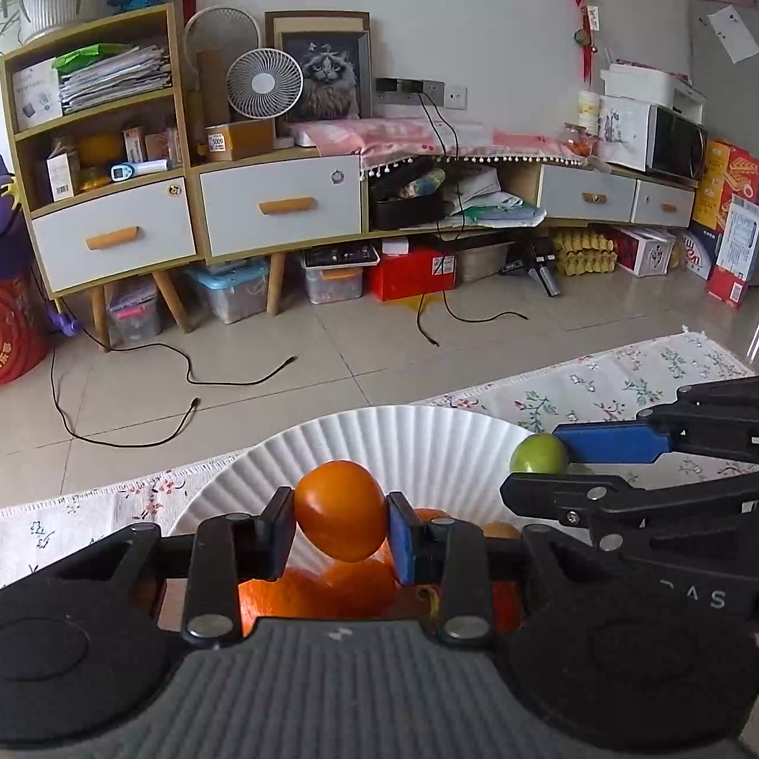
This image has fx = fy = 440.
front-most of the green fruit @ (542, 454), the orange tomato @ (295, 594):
the orange tomato
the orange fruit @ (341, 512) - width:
29 mm
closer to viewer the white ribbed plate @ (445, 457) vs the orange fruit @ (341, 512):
the orange fruit
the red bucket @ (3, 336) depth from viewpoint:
839 mm
